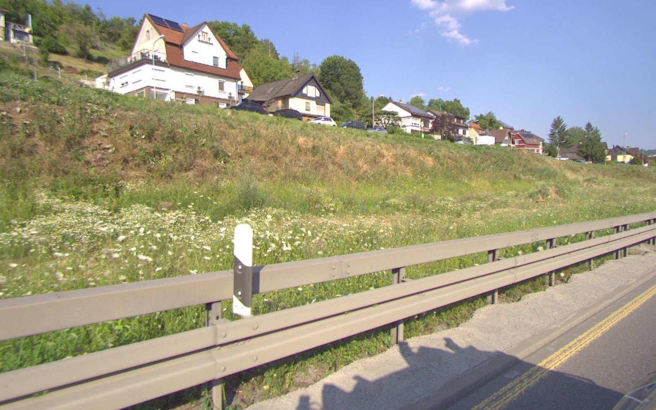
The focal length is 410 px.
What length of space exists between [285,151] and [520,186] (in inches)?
1122

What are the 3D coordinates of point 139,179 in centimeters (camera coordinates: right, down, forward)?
(-677, -88, 1442)

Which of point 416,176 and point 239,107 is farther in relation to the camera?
point 416,176

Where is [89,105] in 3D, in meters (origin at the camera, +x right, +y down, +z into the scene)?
(-9.87, -3.94, 16.40)

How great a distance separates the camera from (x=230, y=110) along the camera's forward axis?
2865 centimetres

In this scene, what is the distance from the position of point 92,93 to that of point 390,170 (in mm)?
20406

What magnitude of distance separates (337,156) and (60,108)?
16.8m

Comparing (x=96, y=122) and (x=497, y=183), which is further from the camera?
(x=497, y=183)

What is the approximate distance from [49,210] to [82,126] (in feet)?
22.4

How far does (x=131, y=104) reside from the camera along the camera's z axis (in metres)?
19.9

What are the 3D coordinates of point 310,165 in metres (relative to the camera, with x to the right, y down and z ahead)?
(-1.05, -2.19, 23.74)

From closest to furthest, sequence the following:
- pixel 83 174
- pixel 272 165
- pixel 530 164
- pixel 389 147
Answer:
pixel 83 174, pixel 272 165, pixel 389 147, pixel 530 164

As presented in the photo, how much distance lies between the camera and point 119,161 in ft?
46.1

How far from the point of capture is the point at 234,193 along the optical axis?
14.1 meters

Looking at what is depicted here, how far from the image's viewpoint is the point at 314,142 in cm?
2576

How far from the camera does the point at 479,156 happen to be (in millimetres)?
47003

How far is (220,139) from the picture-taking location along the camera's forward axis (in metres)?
20.1

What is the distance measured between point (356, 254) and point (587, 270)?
4165mm

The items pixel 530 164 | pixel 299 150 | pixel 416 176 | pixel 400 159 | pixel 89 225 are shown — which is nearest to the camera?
pixel 89 225

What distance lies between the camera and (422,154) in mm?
40558

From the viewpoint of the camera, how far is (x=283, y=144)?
2338 cm

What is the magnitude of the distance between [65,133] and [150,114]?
6.34m

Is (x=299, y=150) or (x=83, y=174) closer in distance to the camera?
(x=83, y=174)
